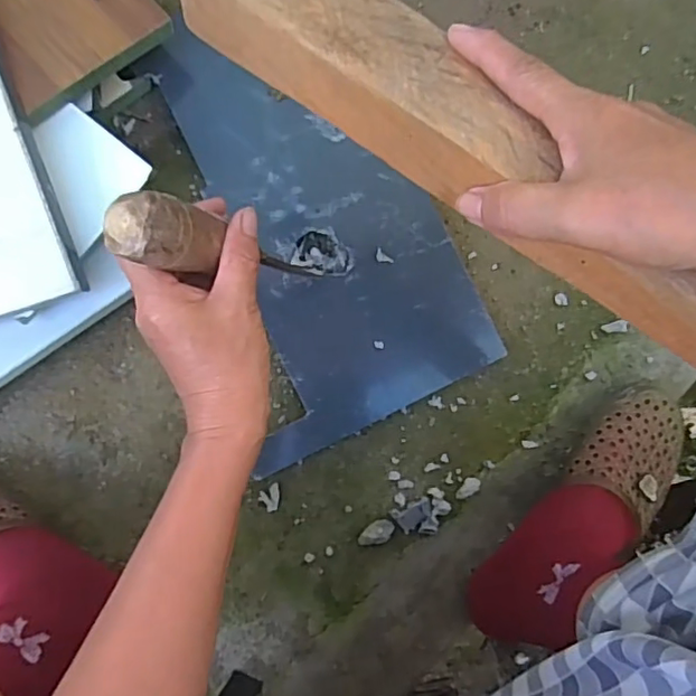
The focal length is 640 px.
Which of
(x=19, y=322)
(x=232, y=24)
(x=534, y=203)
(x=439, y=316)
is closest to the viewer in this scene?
(x=534, y=203)

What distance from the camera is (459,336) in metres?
0.523

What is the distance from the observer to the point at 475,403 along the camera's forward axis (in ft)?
1.765

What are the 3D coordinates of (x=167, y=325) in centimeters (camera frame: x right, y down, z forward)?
(-8.8, -1.1, 32.3)

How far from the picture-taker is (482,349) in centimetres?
52.3

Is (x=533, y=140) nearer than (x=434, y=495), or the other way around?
(x=533, y=140)

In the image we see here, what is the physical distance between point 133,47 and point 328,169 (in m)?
0.167

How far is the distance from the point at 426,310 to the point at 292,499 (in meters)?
0.188

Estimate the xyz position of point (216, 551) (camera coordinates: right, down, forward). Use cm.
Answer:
(-6.2, 9.6, 31.0)

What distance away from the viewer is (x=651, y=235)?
0.719 ft

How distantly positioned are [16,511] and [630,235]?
0.451 metres

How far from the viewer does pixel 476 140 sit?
259 mm

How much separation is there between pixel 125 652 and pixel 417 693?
57.6 centimetres

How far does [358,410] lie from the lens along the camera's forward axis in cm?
52.2

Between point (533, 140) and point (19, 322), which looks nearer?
point (533, 140)

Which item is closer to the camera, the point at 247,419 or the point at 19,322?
the point at 247,419

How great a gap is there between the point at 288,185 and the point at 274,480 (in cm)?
24.0

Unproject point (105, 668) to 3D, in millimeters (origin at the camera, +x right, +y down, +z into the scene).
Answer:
(-100, 133, 274)

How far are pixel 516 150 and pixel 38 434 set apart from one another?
437 mm

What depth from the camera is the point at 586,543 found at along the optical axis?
432 mm

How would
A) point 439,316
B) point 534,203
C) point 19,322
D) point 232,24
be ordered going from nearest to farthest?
point 534,203 < point 232,24 < point 19,322 < point 439,316

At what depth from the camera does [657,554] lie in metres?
0.334

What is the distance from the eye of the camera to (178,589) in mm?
292
